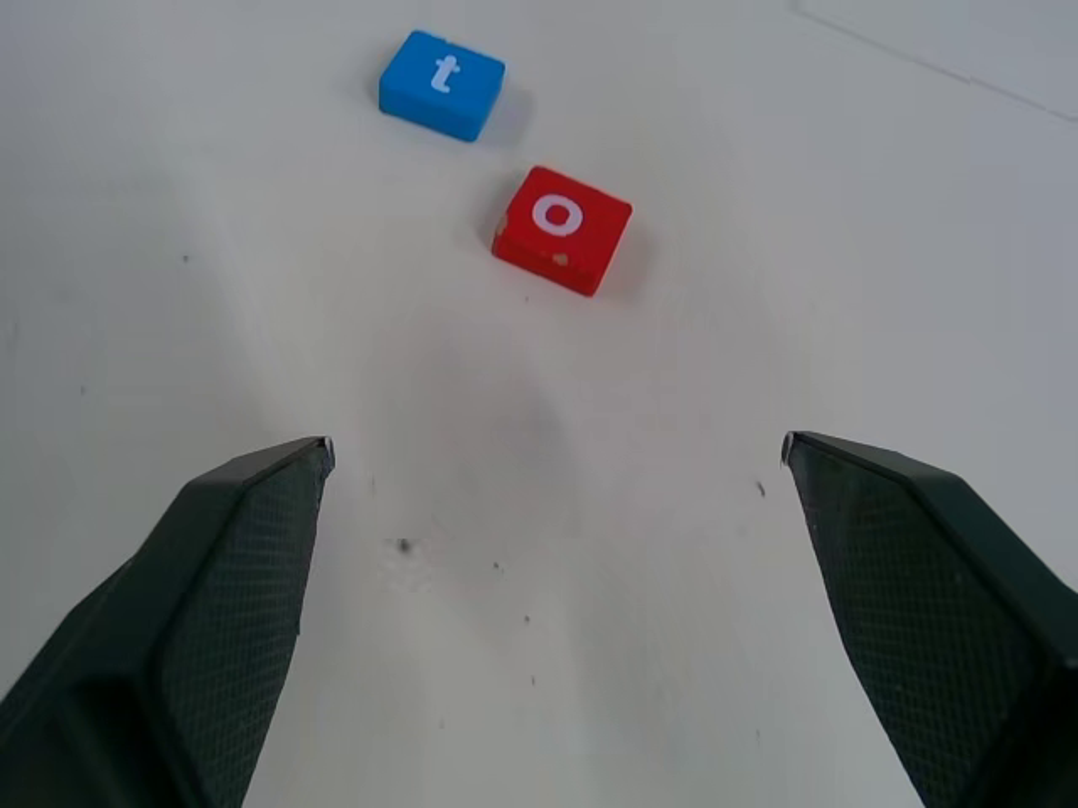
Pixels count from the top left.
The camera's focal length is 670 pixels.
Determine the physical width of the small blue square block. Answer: Roughly 3.3 cm.
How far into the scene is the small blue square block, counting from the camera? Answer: Roughly 19.7 cm.
